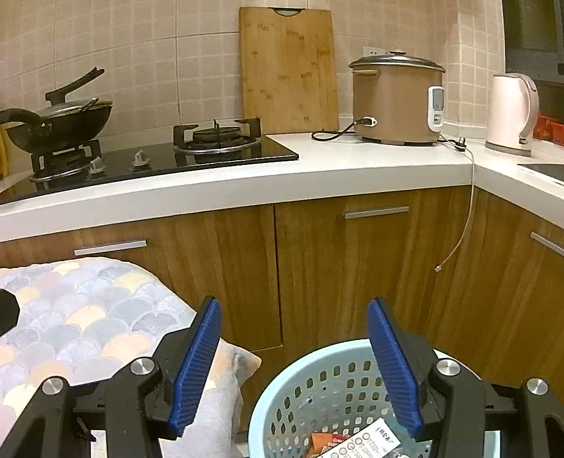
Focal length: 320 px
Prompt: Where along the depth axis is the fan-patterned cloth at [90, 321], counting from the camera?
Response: 13.5 in.

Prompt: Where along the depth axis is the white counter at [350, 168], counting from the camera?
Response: 21.4 in.

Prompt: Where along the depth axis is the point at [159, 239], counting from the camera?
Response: 20.6 in.

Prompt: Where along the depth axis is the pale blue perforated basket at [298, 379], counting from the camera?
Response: 13.7 in.

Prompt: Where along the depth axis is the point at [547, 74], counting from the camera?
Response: 30.7 in.

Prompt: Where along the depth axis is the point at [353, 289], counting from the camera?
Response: 26.3 in.

